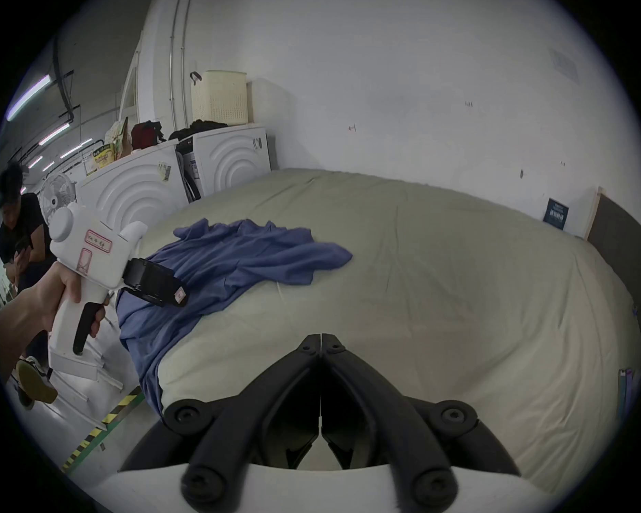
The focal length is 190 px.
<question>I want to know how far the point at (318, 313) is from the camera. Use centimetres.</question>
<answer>26.2 cm</answer>
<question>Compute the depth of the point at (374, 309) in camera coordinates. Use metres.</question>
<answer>0.259 m</answer>
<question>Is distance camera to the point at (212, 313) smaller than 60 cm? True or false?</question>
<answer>True</answer>
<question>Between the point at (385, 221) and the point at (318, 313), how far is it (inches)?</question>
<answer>12.5 in</answer>
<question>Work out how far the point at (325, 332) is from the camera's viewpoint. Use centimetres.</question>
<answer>23.6 cm</answer>
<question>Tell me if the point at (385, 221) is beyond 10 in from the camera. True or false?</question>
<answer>True</answer>
